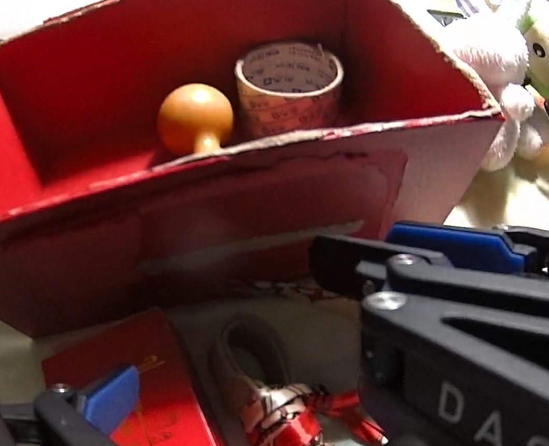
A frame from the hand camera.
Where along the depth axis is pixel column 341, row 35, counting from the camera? 304 mm
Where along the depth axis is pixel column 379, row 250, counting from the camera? 106 mm
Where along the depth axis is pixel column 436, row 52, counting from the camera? 188 mm
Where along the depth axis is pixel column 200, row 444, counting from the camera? 155 mm
